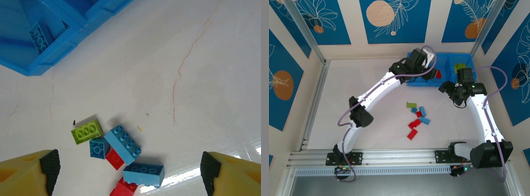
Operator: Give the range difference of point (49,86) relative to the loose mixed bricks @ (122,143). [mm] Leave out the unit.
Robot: 86
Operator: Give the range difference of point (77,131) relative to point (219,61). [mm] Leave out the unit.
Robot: 106
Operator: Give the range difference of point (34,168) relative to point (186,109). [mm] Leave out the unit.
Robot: -196
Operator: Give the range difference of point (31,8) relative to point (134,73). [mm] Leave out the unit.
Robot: 66
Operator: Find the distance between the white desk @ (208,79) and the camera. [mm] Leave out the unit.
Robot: 251
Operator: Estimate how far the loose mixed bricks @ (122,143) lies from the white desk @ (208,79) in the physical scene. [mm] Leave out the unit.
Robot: 166
